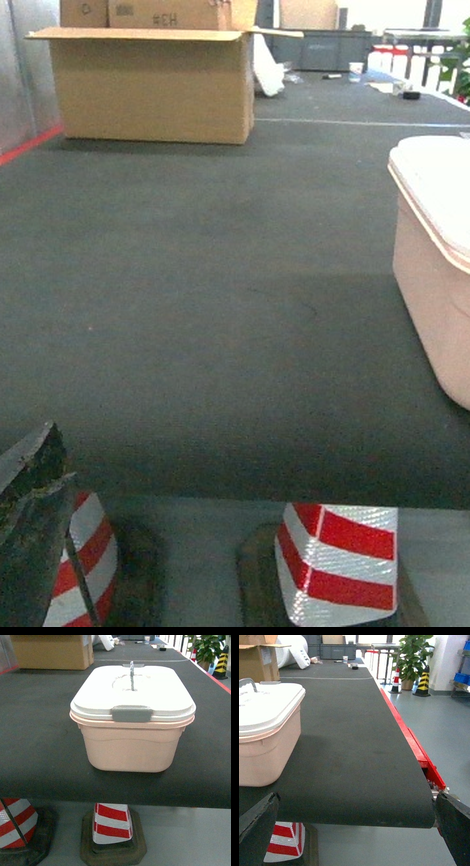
range to the box located at (x=243, y=759) from gripper tips: 33.0 cm
